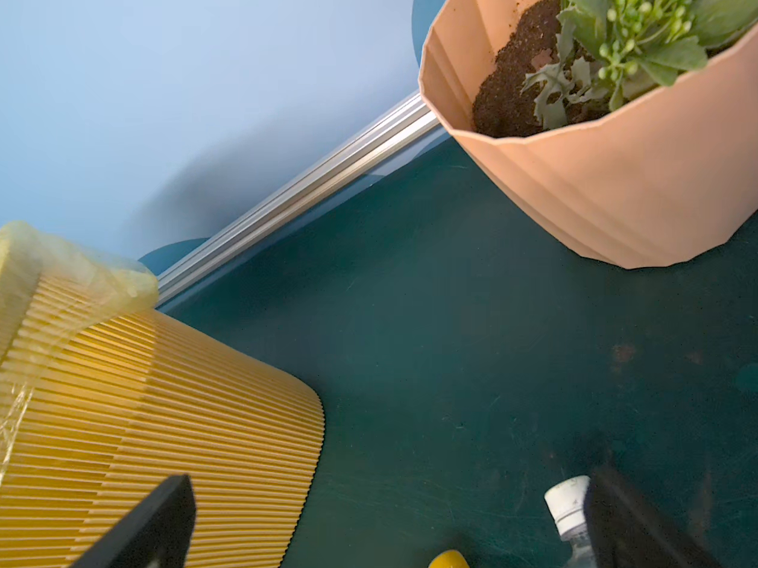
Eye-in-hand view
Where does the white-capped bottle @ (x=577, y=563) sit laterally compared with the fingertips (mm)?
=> 107 millimeters to the right
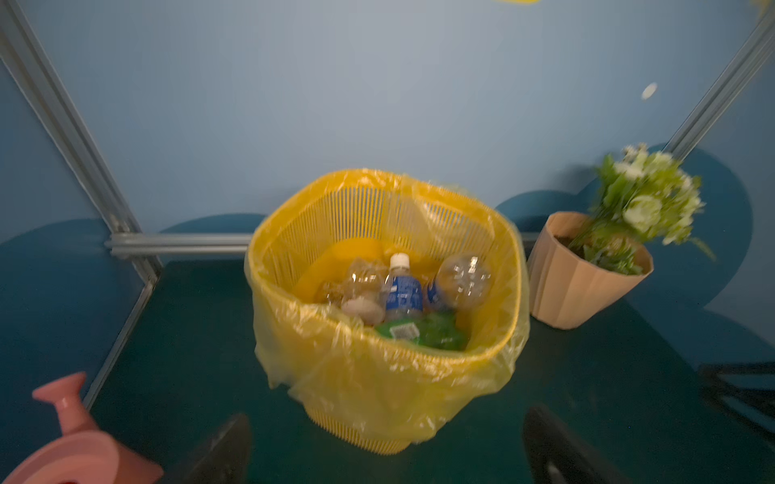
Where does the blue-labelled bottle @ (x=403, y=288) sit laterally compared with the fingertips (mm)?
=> 35 millimeters to the right
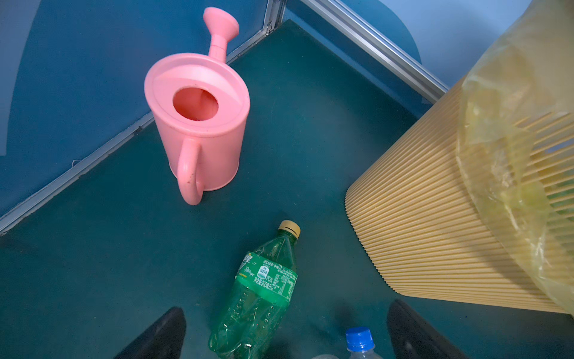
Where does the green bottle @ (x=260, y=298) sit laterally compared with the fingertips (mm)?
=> 21 millimeters to the left
